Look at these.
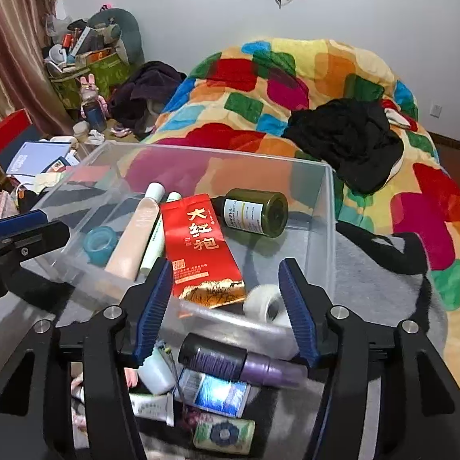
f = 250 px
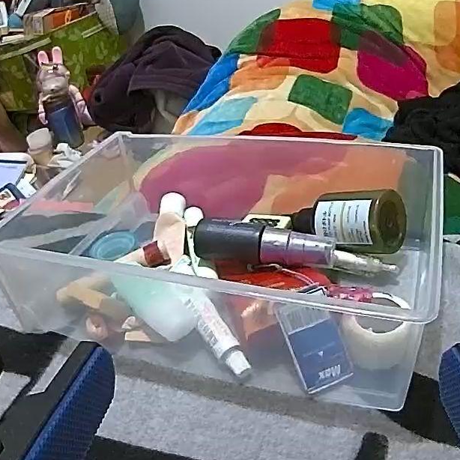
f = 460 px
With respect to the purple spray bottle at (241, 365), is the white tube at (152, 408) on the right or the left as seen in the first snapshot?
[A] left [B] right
[A] left
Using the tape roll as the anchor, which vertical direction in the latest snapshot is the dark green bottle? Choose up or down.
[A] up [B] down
[A] up
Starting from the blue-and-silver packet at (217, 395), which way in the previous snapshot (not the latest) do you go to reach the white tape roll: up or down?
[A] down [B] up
[B] up
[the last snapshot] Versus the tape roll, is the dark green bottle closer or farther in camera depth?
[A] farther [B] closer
[A] farther
